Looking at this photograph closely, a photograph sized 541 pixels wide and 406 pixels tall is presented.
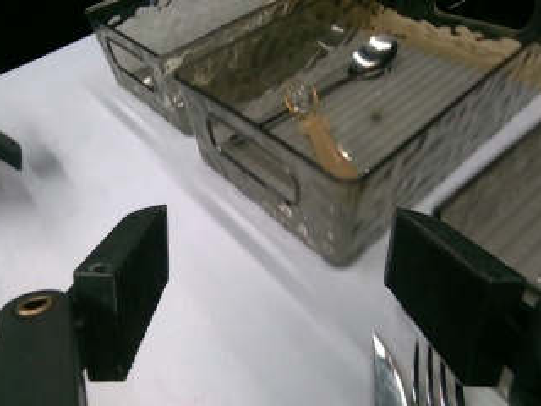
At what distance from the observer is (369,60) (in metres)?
0.338

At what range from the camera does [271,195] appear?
23.1 cm

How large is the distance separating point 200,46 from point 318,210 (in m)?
0.162

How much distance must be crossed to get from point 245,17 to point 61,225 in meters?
0.216

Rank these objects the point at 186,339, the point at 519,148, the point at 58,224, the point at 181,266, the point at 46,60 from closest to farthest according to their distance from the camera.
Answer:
the point at 519,148 < the point at 186,339 < the point at 181,266 < the point at 58,224 < the point at 46,60

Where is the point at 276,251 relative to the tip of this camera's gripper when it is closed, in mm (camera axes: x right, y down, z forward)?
(4, 24, 121)

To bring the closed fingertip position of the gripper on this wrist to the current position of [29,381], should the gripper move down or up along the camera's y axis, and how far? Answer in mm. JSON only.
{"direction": "down", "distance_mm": 17}

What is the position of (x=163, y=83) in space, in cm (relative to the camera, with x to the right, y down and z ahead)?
(-8.5, -9.5, 28.5)

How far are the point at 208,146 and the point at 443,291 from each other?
0.693ft

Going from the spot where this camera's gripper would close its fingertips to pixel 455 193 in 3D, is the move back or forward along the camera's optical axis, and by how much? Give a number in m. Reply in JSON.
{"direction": "forward", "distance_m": 0.040}

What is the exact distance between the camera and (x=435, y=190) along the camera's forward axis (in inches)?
9.96

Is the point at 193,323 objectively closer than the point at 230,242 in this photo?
Yes

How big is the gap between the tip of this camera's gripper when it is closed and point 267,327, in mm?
110

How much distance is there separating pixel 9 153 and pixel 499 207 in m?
0.344

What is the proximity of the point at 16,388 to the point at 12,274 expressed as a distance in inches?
9.73

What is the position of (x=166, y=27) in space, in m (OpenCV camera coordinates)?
(-0.117, -0.197, 0.403)

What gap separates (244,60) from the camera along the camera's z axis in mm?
287

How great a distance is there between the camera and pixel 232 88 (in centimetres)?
29.1

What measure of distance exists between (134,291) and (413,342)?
0.163 metres

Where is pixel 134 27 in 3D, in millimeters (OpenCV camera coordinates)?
(-145, -187, 379)

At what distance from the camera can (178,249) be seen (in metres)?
0.242

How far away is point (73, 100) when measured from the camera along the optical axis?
0.382 meters

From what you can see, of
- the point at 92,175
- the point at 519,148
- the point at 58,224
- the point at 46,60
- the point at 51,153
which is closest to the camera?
the point at 519,148

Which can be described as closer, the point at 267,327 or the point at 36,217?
the point at 267,327

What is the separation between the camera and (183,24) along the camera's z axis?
414mm

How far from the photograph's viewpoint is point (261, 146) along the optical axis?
20.4 cm

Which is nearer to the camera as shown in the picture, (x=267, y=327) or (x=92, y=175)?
(x=267, y=327)
